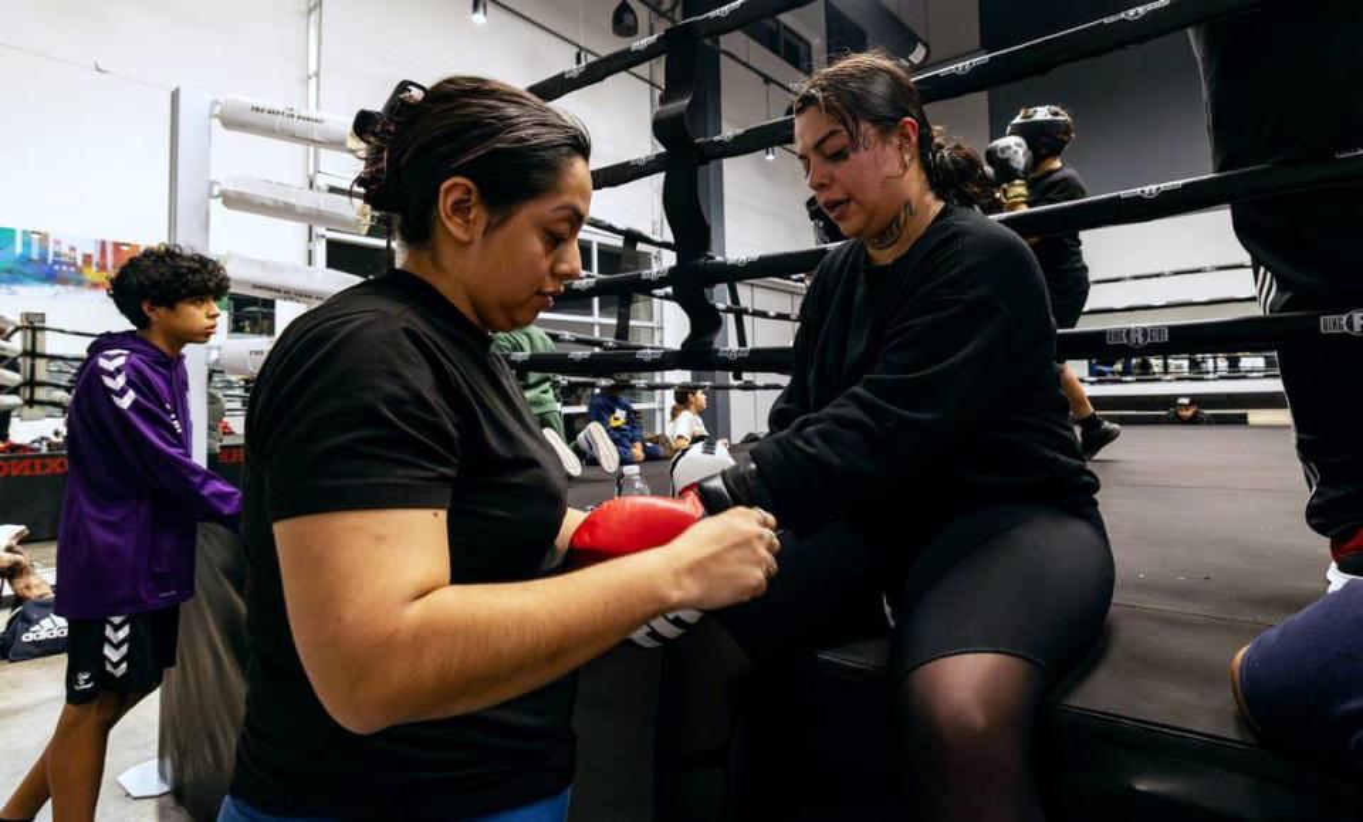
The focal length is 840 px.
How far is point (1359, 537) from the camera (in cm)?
149.0
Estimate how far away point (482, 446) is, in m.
1.141
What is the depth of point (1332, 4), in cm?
148.2
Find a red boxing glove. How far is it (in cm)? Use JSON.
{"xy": [632, 525], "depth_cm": 130.6}
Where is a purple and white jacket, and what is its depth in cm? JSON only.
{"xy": [132, 484], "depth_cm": 218.4}
